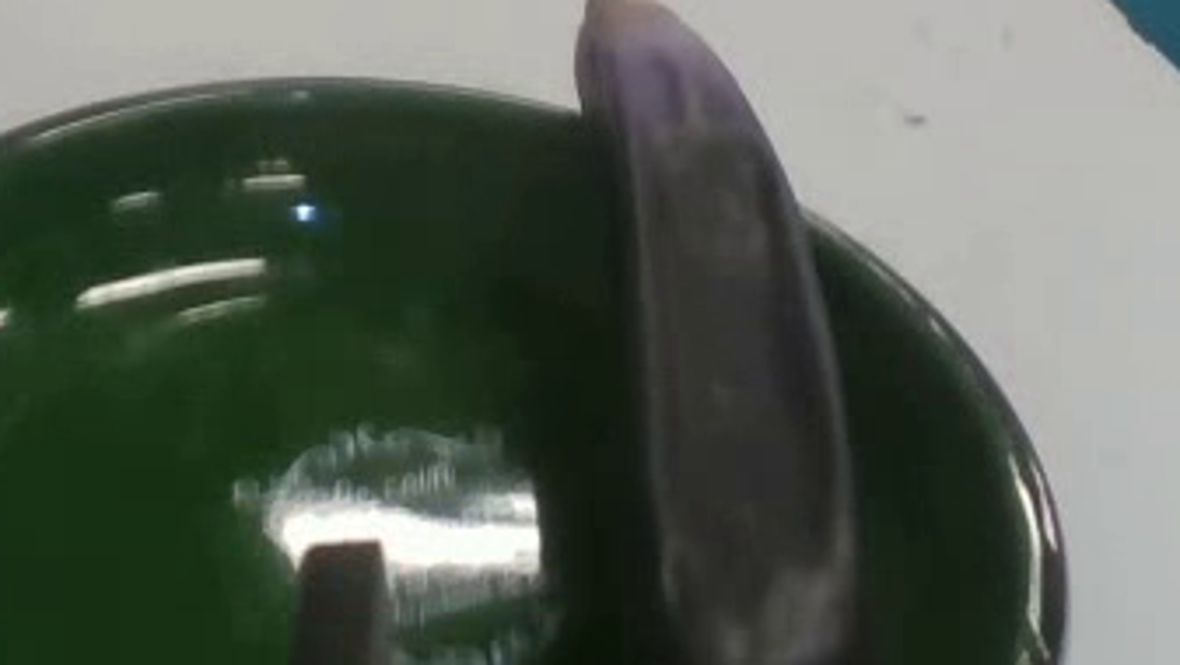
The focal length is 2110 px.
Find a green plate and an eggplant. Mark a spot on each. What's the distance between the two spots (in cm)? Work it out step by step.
Green plate: at (36, 463), depth ≈ 37.7 cm
Eggplant: at (723, 400), depth ≈ 35.3 cm
Gap across the image ≈ 12.0 cm
Depth gap = 37.7 - 35.3 = 2.4 cm
Total distance = √(gap across the image² + depth gap²) = √(12.0² + 2.4²) = 12.2 cm
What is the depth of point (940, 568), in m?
0.367
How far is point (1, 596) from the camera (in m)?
0.352
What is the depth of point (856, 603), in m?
0.336
